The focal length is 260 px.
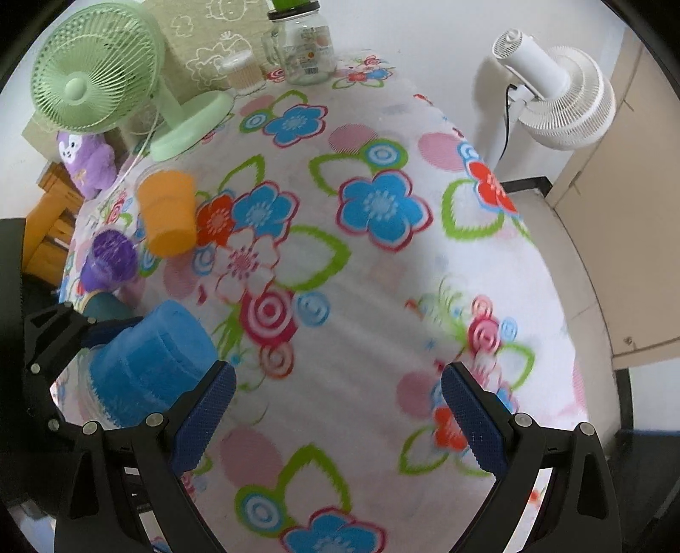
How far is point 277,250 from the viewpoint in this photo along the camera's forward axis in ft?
0.718

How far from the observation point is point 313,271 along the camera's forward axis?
20.7cm

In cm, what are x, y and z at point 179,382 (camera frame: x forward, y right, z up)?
(11.5, -8.5, -4.9)

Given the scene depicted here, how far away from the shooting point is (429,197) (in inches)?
8.34

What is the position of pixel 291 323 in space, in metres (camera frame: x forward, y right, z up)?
(0.197, -0.035, -0.025)

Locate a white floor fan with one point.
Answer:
(553, 94)

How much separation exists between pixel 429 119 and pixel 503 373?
276 millimetres

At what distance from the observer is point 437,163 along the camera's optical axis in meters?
0.223

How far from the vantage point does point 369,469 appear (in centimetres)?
15.4

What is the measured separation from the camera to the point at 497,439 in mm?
60

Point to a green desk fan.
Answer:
(98,68)

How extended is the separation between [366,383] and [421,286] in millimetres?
81

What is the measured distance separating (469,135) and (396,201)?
655 millimetres

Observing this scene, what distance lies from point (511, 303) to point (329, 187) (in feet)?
0.618

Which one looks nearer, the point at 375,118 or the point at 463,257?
the point at 463,257

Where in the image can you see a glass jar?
(304, 43)

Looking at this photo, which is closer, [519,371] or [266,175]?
[519,371]

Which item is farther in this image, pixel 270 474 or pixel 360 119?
pixel 360 119

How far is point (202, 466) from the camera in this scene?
16.9 cm

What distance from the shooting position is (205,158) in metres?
0.289

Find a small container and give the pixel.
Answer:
(242, 72)
